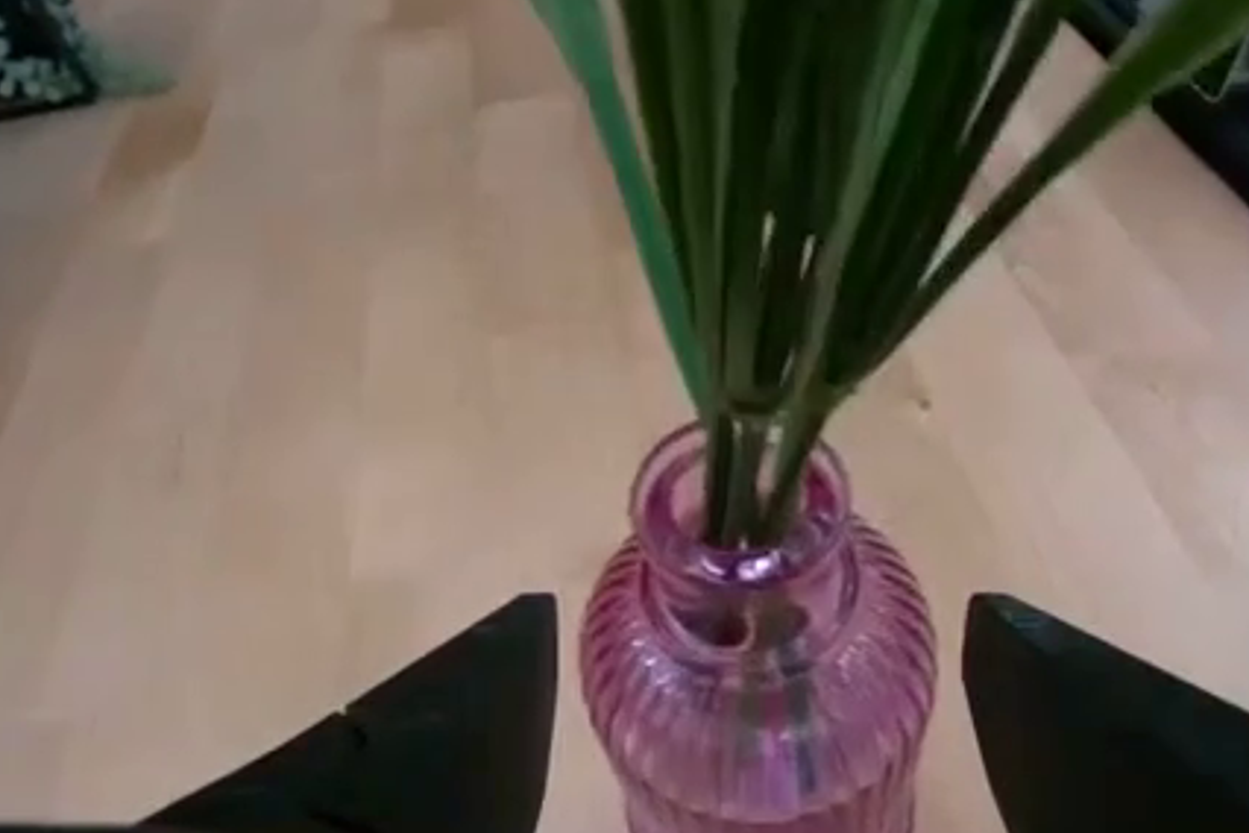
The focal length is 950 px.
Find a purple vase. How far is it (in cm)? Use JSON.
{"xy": [757, 646], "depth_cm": 13.4}
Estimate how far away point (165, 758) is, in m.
0.26
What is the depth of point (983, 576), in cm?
26.2
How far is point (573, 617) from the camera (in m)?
0.27
